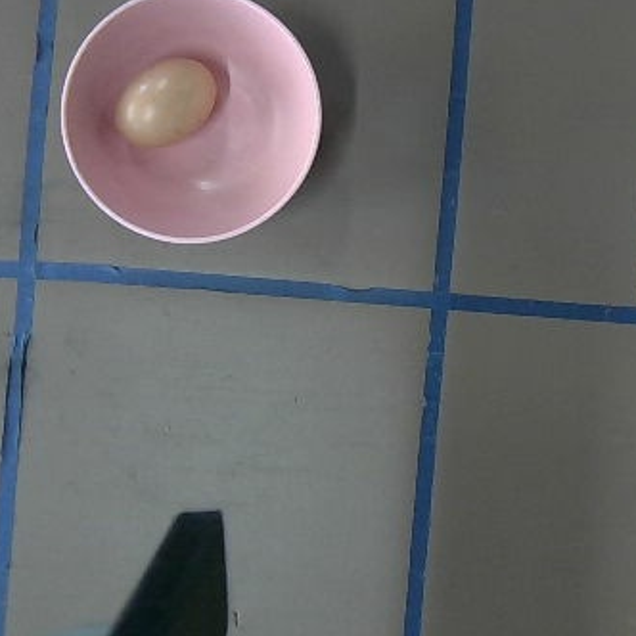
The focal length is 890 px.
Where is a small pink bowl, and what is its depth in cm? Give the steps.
Position in the image: (205, 188)
Endpoints: (62, 114), (320, 114)
Span in the image = 320 - 62 = 258 px
Real span ≈ 13.5 cm
Depth = focal length * real span / span in the image = 890 * 13.5 / 258 = 46.6 cm
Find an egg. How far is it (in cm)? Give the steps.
Position in the image: (167, 102)
Endpoints: (129, 140), (203, 66)
Span in the image = sqrt((203 - 129)^2 + (140 - 66)^2) = 105 px
Real span ≈ 5.9 cm
Depth = focal length * real span / span in the image = 890 * 5.9 / 105 = 50.0 cm
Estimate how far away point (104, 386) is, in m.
0.515
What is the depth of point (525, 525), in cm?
52.1
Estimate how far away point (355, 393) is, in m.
0.519
